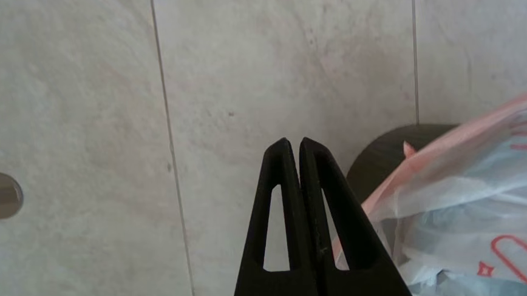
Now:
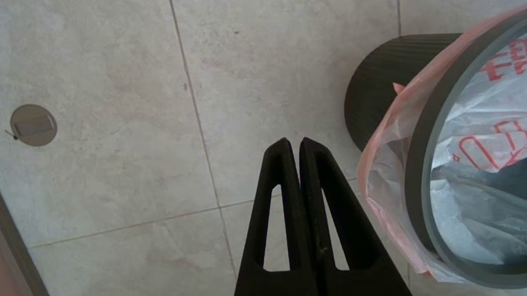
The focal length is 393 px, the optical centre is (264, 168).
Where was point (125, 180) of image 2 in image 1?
[90, 267]
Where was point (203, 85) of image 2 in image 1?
[189, 168]
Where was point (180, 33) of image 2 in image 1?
[169, 110]
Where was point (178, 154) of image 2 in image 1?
[154, 243]
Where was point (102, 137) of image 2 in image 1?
[70, 216]
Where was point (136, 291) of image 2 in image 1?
out of view
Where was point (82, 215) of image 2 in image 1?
out of view
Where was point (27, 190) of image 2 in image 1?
out of view
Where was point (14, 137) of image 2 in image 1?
out of view
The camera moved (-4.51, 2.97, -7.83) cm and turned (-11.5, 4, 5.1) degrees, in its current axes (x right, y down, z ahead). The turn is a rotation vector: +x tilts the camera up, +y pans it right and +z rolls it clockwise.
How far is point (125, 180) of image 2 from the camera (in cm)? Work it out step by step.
Same point in image 1: (90, 267)
Lens distortion: small
With the camera's turn undone = (90, 267) rotated by (11.5, -4, -5.1) degrees = (69, 204)
Disparity in x = 69 − 125 = -56 px
Pixels from centre = 69 − 264 = -195 px
Depth = (focal length × move right − pixels from centre × move ahead) / disparity = (393 × (-4.51) − (-195) × (-7.83)) / (-56) = (-1772.43 − 1526.85) / (-56) = -3299.28 / (-56) = 58.9 cm
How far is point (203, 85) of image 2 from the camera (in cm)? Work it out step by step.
Same point in image 1: (189, 168)
Lens distortion: small
With the camera's turn undone = (189, 168) rotated by (11.5, -4, -5.1) degrees = (155, 96)
Disparity in x = 155 − 203 = -48 px
Pixels from centre = 155 − 264 = -109 px
Depth = (focal length × move right − pixels from centre × move ahead) / disparity = (393 × (-4.51) − (-109) × (-7.83)) / (-48) = (-1772.43 − 853.47) / (-48) = -2625.9 / (-48) = 54.7 cm
